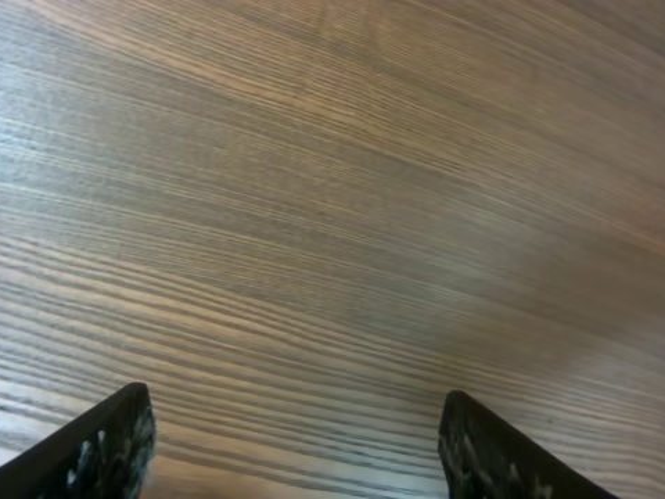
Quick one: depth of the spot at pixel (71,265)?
About 25.8 cm
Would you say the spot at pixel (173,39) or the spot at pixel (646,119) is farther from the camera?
The spot at pixel (646,119)
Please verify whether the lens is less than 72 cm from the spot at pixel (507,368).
Yep
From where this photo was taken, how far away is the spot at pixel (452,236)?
About 33.6 cm
